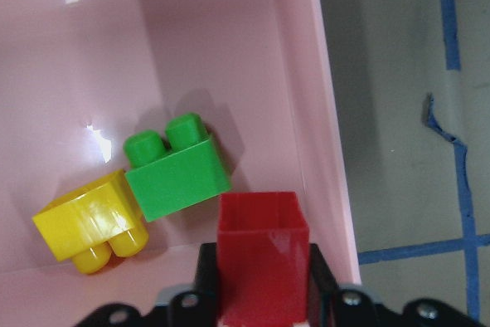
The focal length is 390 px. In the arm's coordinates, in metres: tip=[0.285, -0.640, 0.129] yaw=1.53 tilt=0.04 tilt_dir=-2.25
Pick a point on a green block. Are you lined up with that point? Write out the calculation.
Green block: at (171, 179)
Going straight down, the gripper lands at: (258, 266)
Gap right in the image ~ -0.055 m
Gap up in the image ~ 0.015 m
Image right, in the arm's axes = (cos(yaw), sin(yaw)) = (cos(1.53), sin(1.53)) = (0.041, 0.999)
Image up, in the arm's axes = (-sin(yaw), cos(yaw)) = (-0.999, 0.041)
Move = gap right * image right + gap up * image up = -0.055 * (0.041, 0.999) + 0.015 * (-0.999, 0.041) = (-0.017, -0.054) m
Target = tip + move = (0.285, -0.640) + (-0.017, -0.054) = (0.268, -0.694) m
Distance to move = sqrt((-0.017)**2 + (-0.054)**2) = 0.057 m
Lined up (within 0.02 m)? 0.057 >= 0.02, so no
